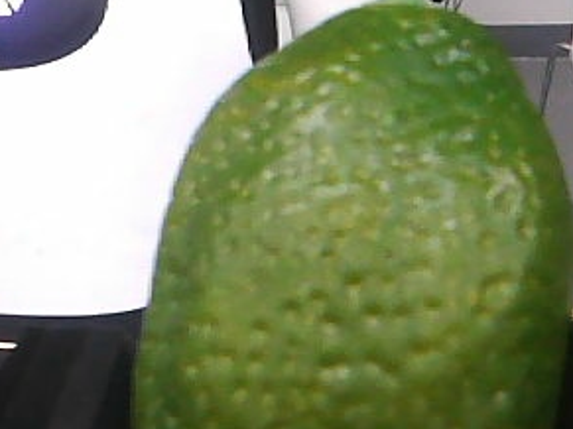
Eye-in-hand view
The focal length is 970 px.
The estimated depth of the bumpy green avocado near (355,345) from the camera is 9.7 cm.
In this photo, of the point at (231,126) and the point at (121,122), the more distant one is the point at (121,122).
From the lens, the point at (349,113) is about 10.4 cm away.
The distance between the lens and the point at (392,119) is 10.3 cm.
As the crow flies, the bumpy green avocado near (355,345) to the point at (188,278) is 2.1 cm.
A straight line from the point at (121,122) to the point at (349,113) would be 58.3 cm long.
